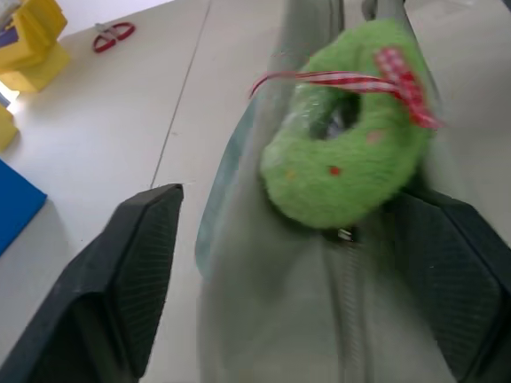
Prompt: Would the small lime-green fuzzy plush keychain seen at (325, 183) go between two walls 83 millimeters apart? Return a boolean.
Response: true

